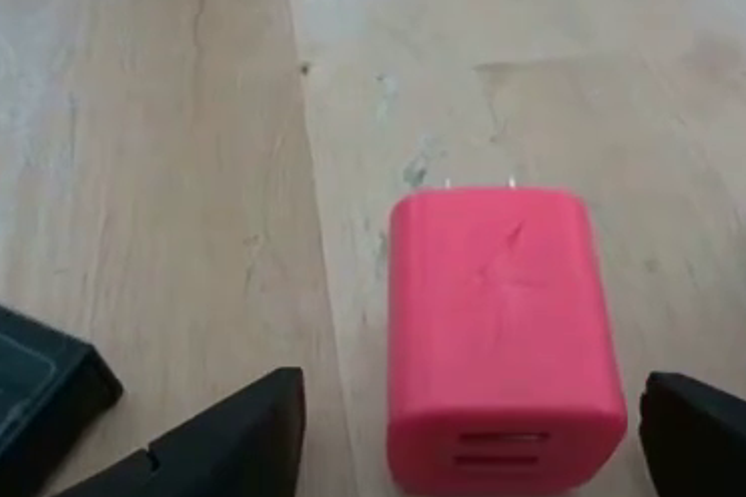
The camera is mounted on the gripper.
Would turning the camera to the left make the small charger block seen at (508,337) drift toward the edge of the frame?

yes

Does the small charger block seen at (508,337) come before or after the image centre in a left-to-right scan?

after

